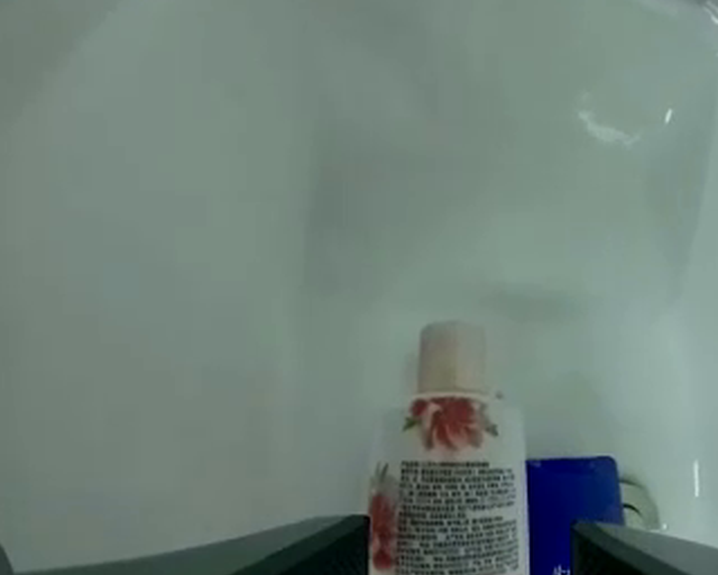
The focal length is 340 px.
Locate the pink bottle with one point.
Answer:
[445,537]

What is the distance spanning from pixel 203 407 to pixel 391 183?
16.2 cm

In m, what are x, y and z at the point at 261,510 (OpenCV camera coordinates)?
(-0.058, 0.112, 0.158)

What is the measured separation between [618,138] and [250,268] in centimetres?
23.5

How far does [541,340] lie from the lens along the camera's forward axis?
162 millimetres

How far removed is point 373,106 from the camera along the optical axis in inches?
8.24

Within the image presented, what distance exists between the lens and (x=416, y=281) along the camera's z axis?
184mm

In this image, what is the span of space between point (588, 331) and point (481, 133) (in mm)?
136

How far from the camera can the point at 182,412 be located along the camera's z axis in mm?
180

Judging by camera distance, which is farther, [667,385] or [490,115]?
[490,115]

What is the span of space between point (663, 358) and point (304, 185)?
0.237 m

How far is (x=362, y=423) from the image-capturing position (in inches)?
6.43

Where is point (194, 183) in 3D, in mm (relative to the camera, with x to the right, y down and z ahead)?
(-103, -65, 215)

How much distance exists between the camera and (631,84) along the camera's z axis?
16.2cm

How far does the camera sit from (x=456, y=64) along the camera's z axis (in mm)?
192

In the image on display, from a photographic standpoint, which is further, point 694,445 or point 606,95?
point 606,95

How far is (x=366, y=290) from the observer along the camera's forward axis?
0.608 ft

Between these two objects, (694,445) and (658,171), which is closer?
(694,445)
